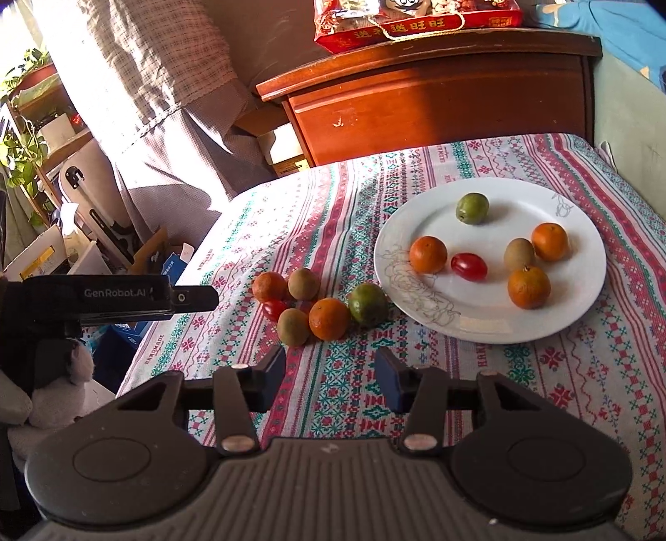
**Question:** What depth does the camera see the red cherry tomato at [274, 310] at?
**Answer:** 26.4cm

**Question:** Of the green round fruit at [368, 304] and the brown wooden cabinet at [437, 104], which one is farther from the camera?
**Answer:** the brown wooden cabinet

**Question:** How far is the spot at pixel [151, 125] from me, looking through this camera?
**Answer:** 49.1cm

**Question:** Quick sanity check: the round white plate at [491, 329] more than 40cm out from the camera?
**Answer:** no

